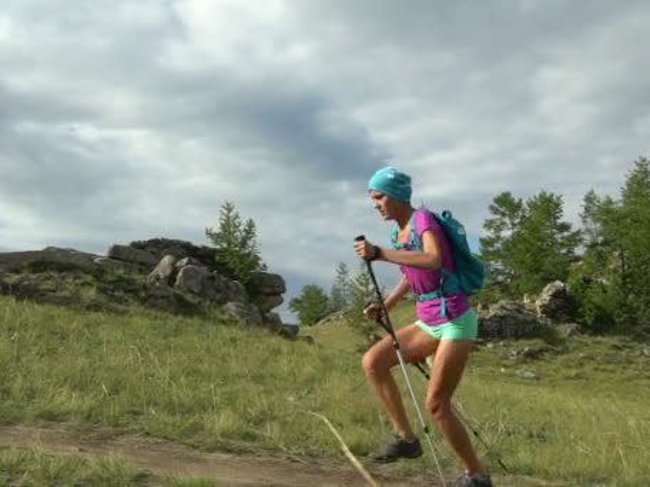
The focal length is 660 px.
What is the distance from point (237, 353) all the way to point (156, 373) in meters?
4.81

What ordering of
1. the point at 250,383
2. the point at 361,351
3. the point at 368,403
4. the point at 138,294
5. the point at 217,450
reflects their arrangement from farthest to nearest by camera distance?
the point at 361,351 > the point at 138,294 > the point at 250,383 > the point at 368,403 > the point at 217,450

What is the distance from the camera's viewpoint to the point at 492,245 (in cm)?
6760

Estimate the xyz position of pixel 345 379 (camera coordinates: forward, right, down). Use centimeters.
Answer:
(1240, 39, 254)

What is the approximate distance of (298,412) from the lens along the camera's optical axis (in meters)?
8.28

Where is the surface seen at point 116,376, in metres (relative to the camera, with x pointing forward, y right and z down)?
(9.52, -2.98, 1.91)

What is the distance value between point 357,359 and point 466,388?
682 centimetres

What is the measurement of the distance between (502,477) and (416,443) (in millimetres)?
1111

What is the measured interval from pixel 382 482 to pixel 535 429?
3629 mm

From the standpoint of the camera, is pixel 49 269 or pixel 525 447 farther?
pixel 49 269

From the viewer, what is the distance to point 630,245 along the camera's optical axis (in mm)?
60137

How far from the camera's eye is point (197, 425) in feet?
24.3

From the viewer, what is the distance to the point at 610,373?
4172 centimetres

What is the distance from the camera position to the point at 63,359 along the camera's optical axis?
10865 millimetres

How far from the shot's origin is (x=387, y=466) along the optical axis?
6233 mm

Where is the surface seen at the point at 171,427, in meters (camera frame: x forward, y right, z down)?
(7.18, -1.65, 1.99)

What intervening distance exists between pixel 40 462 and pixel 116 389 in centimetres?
406

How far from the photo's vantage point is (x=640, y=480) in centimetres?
610

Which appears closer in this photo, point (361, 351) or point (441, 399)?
point (441, 399)

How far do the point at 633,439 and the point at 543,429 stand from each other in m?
1.09

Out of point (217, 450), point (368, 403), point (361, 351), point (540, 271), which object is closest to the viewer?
point (217, 450)

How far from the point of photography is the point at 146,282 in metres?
26.6

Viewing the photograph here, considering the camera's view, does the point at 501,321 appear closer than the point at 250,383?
No
